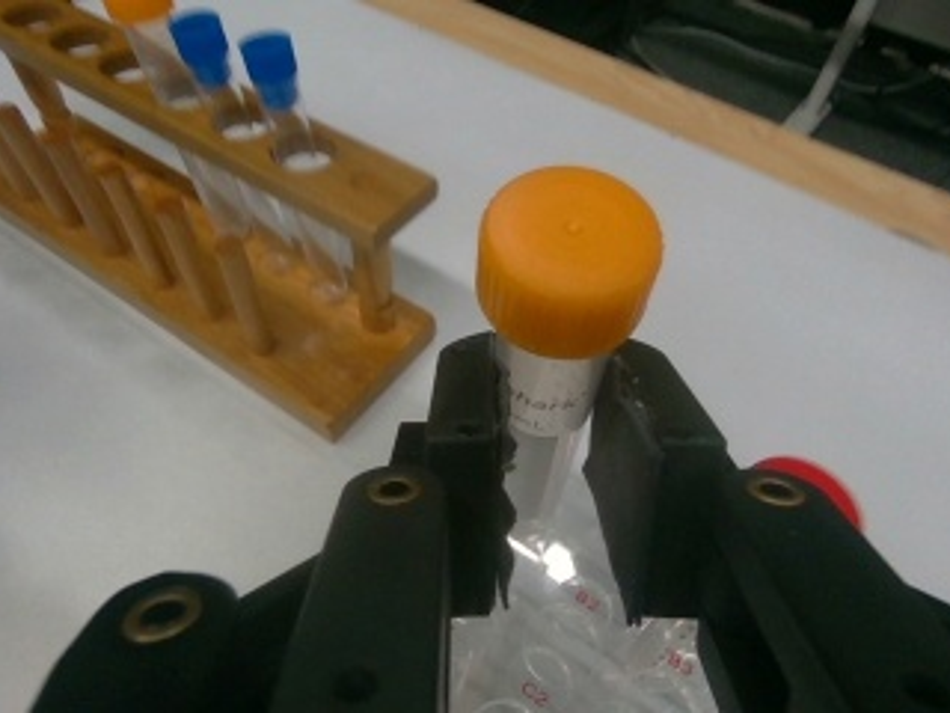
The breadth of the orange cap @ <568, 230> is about 1.7 centimetres.
